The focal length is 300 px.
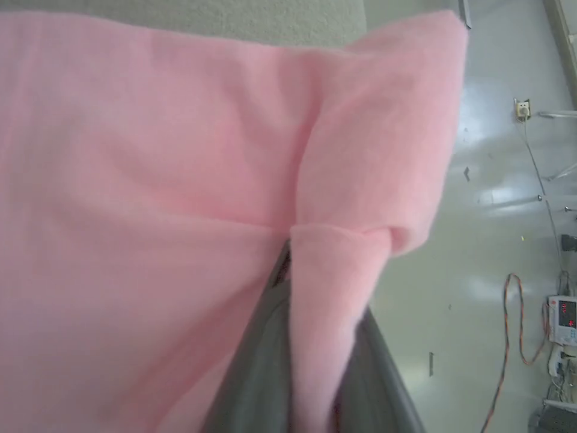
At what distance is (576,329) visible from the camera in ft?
4.54

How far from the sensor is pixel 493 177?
3.961 ft

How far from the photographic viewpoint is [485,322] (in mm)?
1070

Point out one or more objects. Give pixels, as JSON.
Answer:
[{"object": "garment", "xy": [128, 180]}]

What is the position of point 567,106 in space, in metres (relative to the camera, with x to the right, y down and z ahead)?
(1.998, -0.787, 1.969)

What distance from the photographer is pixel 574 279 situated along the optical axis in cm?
167.2

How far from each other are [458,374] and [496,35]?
5.033 feet

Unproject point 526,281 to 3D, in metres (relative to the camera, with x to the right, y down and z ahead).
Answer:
(1.107, 0.304, 1.312)

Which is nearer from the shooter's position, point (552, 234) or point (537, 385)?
point (537, 385)

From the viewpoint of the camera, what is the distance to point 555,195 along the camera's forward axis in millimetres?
1630

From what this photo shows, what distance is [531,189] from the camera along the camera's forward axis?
1433 mm

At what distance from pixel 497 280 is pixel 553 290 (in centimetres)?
70.4

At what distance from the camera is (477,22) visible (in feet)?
4.11

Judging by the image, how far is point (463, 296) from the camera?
0.99 meters

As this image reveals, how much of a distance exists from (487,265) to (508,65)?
105.4 cm

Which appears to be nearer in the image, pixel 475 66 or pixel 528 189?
pixel 475 66

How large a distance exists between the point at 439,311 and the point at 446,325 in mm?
57
